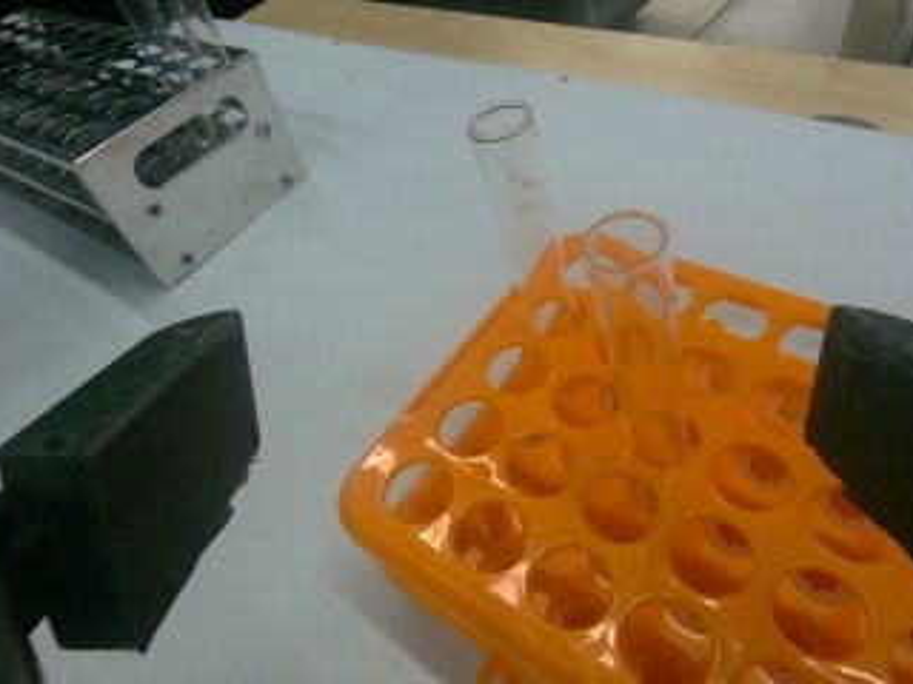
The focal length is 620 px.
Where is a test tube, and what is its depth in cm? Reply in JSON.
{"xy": [657, 446], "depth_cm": 15.0}
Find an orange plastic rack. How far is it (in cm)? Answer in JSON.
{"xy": [620, 568], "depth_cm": 13.7}
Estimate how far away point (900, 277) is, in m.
0.24
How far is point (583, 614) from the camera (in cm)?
13.5
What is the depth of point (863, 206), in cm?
26.4
